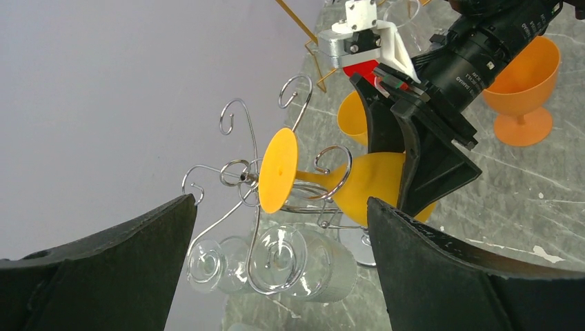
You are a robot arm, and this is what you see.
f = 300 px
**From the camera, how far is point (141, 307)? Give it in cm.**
9.7 cm

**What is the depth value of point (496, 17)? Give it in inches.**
8.8 in

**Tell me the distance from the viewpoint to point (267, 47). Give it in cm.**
77.4 cm

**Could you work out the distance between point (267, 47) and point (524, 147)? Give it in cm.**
60.1 cm

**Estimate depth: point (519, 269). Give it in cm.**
6.1 cm

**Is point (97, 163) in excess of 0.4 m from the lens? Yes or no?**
Yes

